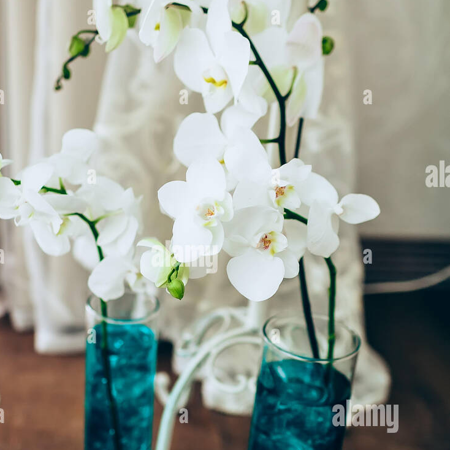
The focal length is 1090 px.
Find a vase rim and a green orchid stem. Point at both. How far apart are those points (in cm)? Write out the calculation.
Vase rim: pixel (301, 322), depth ≈ 109.1 cm
Green orchid stem: pixel (103, 352), depth ≈ 112.7 cm
Gap across the image ≈ 20.5 cm
Depth gap = 112.7 - 109.1 = 3.6 cm
Total distance = √(gap across the image² + depth gap²) = √(20.5² + 3.6²) = 20.8 cm
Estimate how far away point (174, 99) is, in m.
1.415
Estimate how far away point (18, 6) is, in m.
1.442
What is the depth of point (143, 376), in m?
1.171
